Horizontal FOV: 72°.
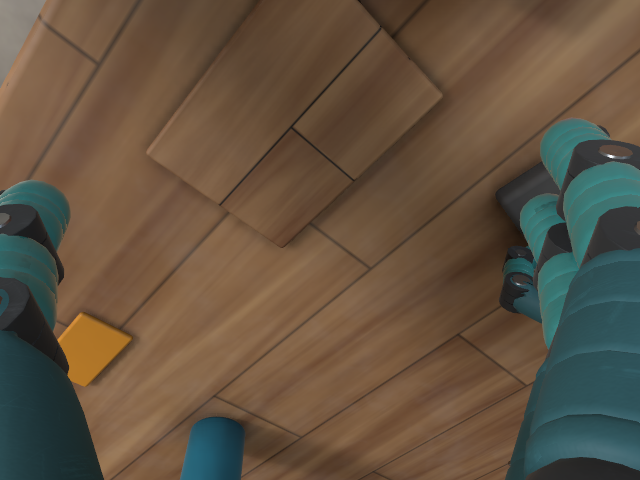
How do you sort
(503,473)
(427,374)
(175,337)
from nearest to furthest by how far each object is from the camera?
1. (175,337)
2. (427,374)
3. (503,473)

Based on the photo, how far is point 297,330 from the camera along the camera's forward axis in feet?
1.329

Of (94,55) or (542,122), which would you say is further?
(542,122)

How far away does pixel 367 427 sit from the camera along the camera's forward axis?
49.9 cm

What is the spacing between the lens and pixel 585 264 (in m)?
0.072

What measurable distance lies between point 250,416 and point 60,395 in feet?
1.461

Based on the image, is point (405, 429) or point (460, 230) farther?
point (405, 429)

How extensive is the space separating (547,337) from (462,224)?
25.9cm

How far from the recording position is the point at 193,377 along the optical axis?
0.437 metres

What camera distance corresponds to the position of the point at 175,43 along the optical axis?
0.262 metres

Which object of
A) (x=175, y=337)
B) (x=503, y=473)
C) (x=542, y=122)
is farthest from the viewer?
(x=503, y=473)

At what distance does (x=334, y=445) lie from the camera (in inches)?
20.36

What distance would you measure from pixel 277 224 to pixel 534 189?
0.184 meters

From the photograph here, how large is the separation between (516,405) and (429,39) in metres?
0.402

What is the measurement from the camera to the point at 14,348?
7.0 centimetres

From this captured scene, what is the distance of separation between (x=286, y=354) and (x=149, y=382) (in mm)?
142

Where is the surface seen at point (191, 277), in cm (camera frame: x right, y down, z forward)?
(-10.6, 3.1, 36.5)

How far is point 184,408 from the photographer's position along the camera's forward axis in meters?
0.465

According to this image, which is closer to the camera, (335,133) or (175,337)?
(335,133)

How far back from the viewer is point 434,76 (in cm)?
27.9

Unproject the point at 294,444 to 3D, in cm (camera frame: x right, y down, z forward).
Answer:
(-3.0, 23.7, 51.3)

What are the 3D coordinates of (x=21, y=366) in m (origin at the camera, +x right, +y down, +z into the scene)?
(-0.045, 0.019, 0.067)

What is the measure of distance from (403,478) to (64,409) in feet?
1.948
